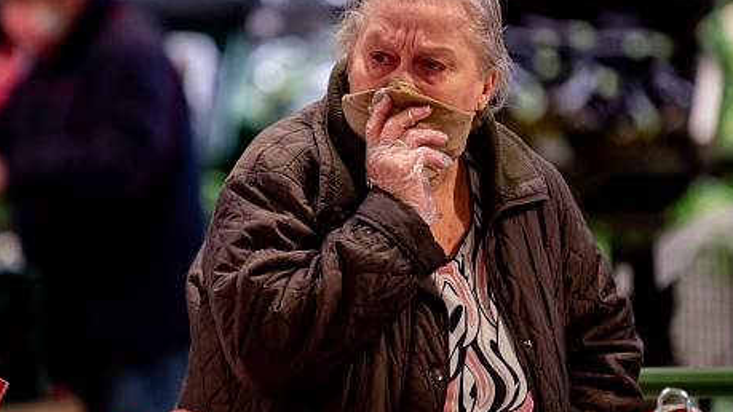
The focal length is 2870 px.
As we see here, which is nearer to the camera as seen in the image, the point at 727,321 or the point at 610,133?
the point at 727,321

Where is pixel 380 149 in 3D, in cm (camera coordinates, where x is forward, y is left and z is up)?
(426, -2, 8)

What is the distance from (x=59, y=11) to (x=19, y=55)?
117 inches

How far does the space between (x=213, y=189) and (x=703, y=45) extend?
6.37 feet

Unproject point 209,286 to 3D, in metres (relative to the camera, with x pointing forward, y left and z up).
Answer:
(4.25, 0.23, -0.12)

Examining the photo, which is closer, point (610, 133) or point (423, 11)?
point (423, 11)

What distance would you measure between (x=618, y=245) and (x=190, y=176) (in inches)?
58.3

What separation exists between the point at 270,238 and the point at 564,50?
269 inches

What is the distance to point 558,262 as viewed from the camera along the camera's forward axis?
15.9 ft

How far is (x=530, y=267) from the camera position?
4.68 metres

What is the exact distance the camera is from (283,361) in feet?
13.4

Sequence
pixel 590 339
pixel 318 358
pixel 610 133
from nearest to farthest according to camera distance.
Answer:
pixel 318 358 → pixel 590 339 → pixel 610 133

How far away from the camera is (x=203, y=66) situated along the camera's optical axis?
11.3 meters

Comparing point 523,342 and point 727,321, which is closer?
point 523,342

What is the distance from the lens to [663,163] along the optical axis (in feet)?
34.6

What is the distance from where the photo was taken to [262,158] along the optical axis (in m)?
4.43

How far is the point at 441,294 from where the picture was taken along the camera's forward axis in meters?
4.50

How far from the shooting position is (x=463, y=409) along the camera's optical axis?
4.43 metres

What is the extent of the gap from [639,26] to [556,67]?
36 centimetres

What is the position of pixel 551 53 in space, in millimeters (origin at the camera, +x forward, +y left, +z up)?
(10977, -709, 583)

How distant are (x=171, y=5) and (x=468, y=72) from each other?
6710 millimetres

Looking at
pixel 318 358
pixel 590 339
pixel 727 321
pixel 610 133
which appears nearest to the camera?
pixel 318 358

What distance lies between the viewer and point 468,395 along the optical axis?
4427 mm
